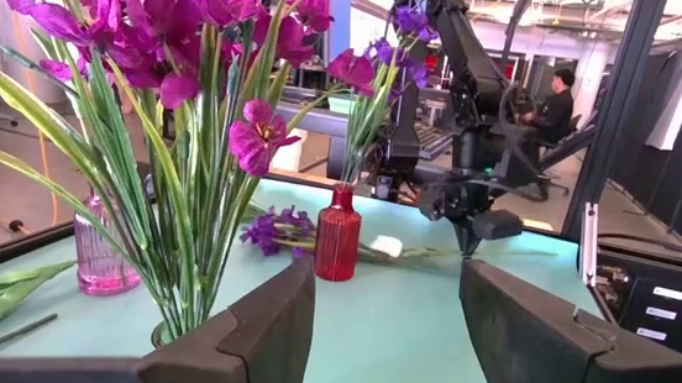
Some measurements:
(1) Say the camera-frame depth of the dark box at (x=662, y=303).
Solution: Estimated at 67.2 centimetres.
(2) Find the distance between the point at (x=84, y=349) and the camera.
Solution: About 37.5 centimetres.
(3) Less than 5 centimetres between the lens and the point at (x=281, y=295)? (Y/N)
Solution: N
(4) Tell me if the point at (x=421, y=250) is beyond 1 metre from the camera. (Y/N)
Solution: N
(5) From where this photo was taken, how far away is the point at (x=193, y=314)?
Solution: The point at (x=193, y=314) sits about 21.6 centimetres away.
